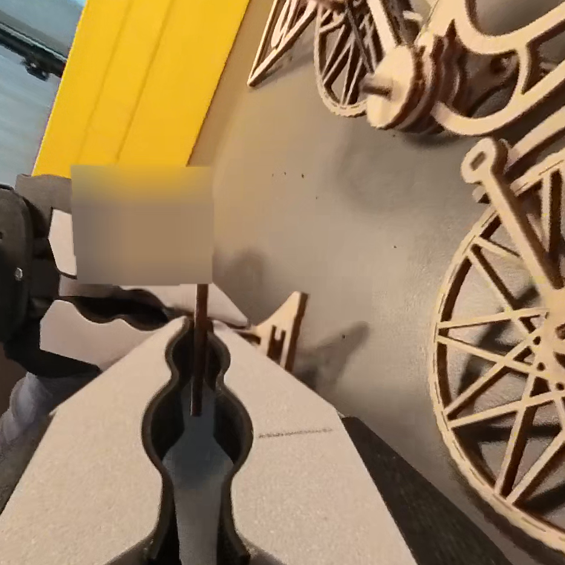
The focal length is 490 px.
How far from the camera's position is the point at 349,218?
175 mm

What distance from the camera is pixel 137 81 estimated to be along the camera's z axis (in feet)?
1.170

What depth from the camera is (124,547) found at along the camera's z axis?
0.202 ft

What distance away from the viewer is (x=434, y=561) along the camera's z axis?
2.64 inches

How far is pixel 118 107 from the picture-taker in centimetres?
35.3

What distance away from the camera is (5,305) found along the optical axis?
215 millimetres

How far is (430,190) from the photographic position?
0.149 metres

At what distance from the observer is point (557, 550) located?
0.084m
